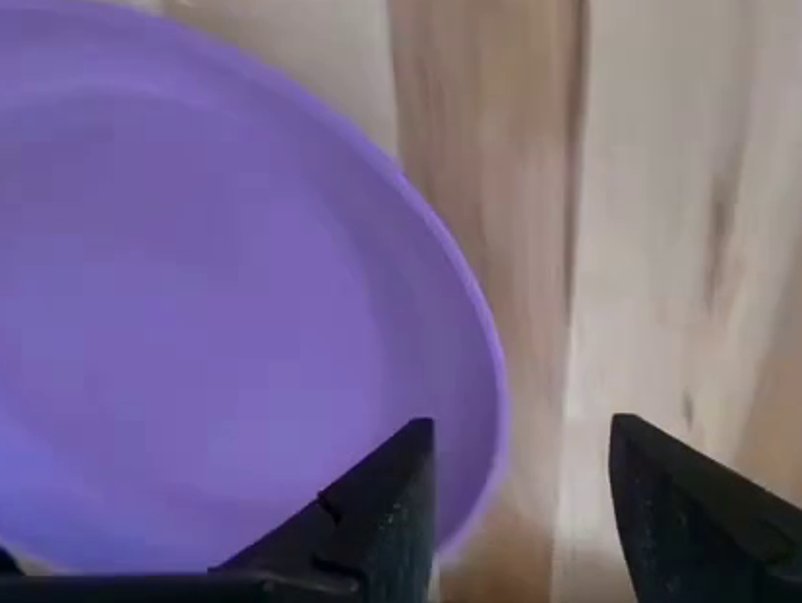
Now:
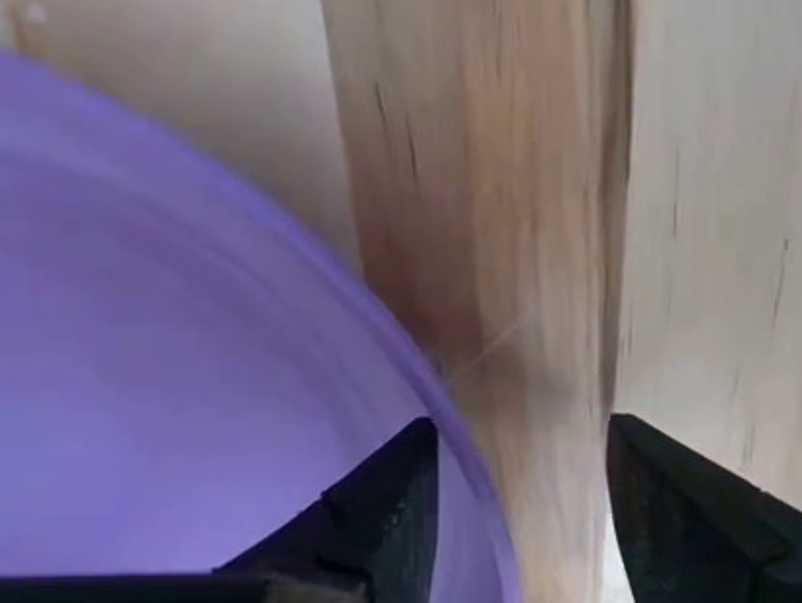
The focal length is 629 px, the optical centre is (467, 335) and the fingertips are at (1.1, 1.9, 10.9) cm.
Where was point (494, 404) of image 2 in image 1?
[493, 289]
